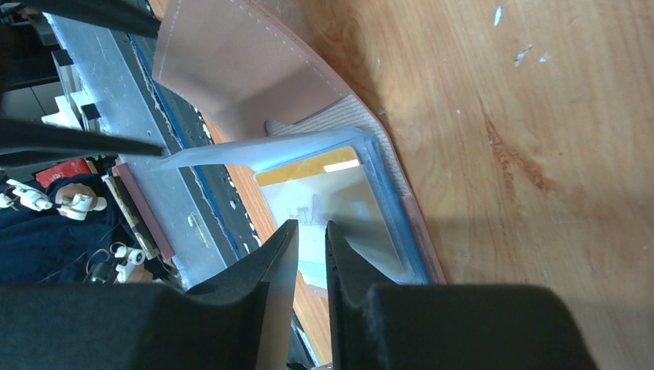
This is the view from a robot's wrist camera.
How far do I need to slide sideways to line up with the cover located at [231, 69]?
[A] 2.9 cm to the left
[B] 2.9 cm to the right
=> A
Could you estimate how far the cover located at [231, 69] is from the camera?
[A] 12.5 cm
[B] 19.9 cm
=> A
